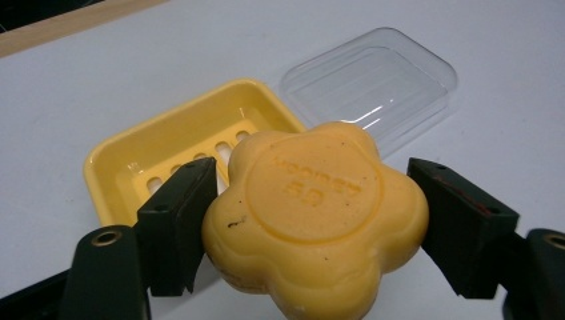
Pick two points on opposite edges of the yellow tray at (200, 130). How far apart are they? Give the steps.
Actual size ≈ 12.7 cm
Edges: (92, 197), (285, 107)
Size in pixels = √((285 − 92)² + (197 − 107)²) = 213 px
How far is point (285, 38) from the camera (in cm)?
29.1
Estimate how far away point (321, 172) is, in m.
0.070
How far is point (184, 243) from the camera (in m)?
0.069
